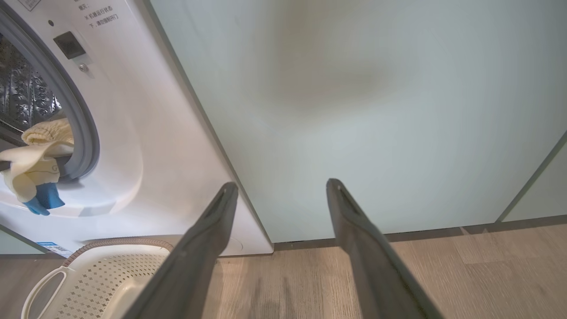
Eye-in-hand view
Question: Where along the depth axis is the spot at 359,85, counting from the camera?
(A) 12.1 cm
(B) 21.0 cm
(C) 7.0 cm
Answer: B

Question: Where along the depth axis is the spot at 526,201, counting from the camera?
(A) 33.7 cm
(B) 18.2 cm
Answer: A

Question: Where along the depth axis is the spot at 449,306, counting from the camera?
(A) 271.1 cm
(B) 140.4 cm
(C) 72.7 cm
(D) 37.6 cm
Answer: D

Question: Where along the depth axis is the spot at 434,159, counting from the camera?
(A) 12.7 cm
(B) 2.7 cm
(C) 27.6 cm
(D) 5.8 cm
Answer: C

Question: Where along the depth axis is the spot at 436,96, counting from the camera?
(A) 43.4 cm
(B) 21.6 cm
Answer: B

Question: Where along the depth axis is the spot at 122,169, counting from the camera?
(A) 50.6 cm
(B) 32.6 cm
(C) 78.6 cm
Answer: B

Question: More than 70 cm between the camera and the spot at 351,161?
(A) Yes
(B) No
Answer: B

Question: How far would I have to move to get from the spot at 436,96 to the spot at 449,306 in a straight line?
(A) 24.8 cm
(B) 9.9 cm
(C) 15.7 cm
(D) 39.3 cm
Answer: D

